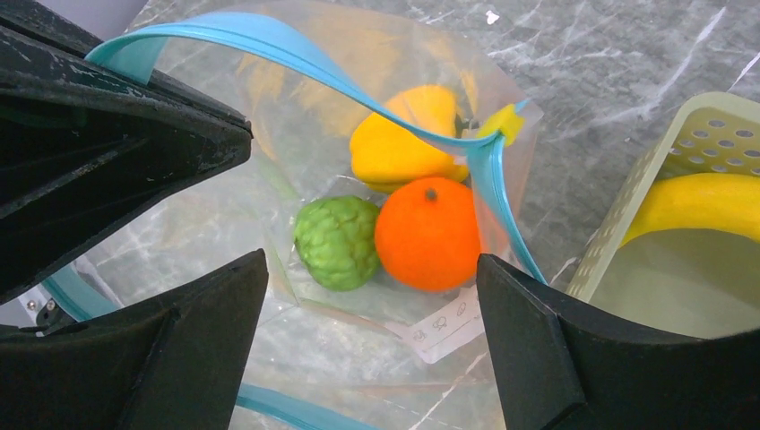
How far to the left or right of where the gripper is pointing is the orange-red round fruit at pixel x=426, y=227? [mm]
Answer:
30 mm to the right
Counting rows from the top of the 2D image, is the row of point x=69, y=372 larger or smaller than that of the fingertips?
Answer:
larger
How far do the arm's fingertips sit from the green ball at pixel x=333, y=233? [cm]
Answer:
~12 cm
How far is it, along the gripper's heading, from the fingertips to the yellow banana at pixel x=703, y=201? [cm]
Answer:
~7 cm
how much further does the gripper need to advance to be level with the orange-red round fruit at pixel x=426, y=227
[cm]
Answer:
~7 cm
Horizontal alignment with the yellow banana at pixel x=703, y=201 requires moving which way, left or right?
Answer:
right
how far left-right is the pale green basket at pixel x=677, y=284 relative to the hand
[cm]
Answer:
21 cm to the right
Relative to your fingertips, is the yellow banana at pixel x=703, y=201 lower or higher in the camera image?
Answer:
higher
